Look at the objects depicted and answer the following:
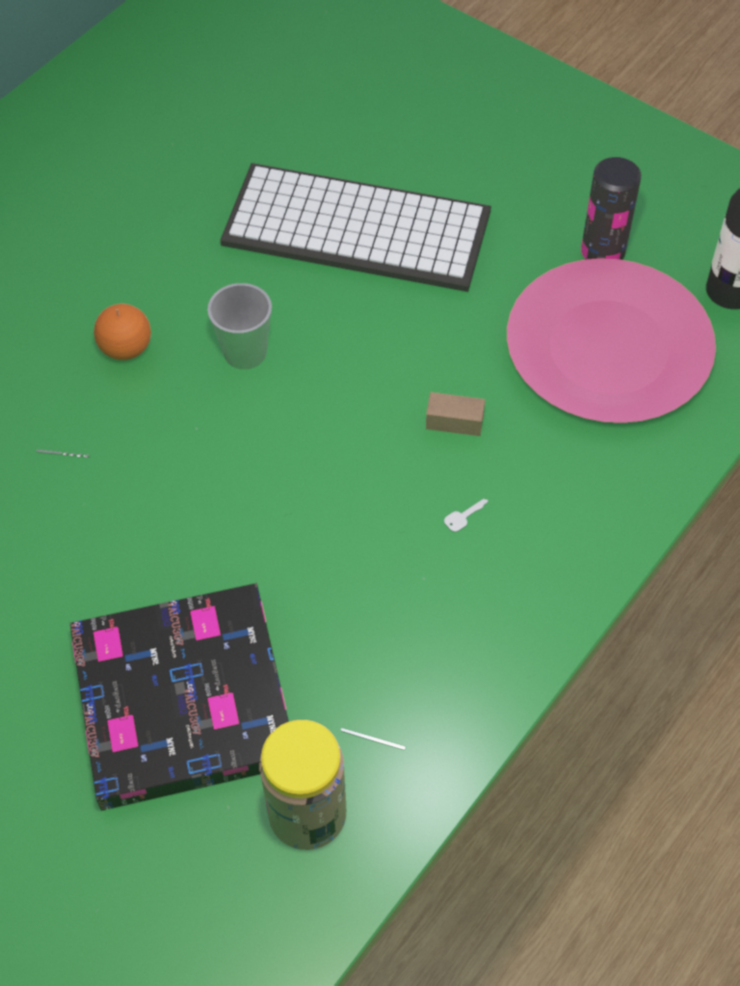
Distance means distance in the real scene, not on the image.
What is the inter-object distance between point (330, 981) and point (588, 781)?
1104mm

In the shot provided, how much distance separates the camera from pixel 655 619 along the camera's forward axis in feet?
8.207

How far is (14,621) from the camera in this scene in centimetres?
150.5

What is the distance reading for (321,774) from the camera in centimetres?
126.4

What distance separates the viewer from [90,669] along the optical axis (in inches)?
56.78

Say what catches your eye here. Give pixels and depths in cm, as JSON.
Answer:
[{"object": "jar", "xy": [303, 785], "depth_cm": 125.9}, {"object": "keyboard", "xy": [357, 226], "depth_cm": 176.4}]

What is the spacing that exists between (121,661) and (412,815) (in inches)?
12.51

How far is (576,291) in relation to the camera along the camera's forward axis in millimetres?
1719

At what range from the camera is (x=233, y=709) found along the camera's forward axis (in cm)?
141.9

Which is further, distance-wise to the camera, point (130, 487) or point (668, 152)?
point (668, 152)

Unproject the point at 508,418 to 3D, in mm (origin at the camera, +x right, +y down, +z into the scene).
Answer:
(152, -82, 1635)

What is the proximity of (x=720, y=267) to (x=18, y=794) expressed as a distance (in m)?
0.944

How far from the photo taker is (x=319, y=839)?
4.433ft

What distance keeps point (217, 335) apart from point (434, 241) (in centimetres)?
29.7

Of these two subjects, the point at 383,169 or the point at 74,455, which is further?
the point at 383,169

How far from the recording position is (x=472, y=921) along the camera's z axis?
223.2 cm

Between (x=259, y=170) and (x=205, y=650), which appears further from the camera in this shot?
(x=259, y=170)

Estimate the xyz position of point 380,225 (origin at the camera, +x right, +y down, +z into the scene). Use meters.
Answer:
(0.012, -0.318, 1.769)
